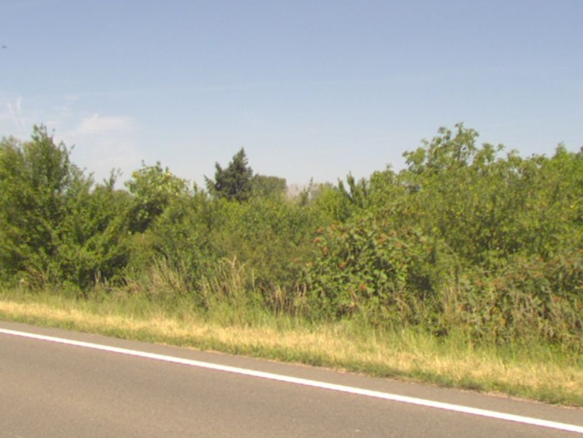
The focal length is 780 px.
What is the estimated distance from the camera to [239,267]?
11991 millimetres

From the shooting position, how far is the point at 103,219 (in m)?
15.1

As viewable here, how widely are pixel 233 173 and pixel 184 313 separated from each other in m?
63.5

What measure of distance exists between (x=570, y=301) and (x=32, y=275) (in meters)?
9.70

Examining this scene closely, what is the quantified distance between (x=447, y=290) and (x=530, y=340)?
1378 mm

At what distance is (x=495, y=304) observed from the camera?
1046 centimetres

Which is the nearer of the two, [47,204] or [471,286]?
[471,286]

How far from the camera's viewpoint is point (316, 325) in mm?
10697

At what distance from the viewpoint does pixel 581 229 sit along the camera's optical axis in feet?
41.6

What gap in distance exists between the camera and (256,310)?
10.9m

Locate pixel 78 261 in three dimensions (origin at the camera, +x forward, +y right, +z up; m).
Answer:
(14.60, -4.04, -0.78)

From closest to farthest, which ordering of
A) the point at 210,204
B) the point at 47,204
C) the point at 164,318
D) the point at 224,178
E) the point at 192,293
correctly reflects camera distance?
the point at 164,318 → the point at 192,293 → the point at 47,204 → the point at 210,204 → the point at 224,178

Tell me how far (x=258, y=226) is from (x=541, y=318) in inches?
240

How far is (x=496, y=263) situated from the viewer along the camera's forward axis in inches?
483

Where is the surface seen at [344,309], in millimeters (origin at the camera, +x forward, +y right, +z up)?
(11020, 741, -1244)

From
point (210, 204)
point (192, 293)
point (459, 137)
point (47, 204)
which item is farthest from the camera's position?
point (459, 137)

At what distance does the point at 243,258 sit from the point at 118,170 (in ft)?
13.3

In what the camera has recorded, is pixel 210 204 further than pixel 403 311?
Yes

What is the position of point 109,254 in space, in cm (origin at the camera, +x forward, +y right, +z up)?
(1463, -344, -65)

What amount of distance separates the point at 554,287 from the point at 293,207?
6.02m

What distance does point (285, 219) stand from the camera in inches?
575

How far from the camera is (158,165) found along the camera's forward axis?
27828 millimetres

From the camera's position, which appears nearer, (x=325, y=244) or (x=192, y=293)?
(x=192, y=293)
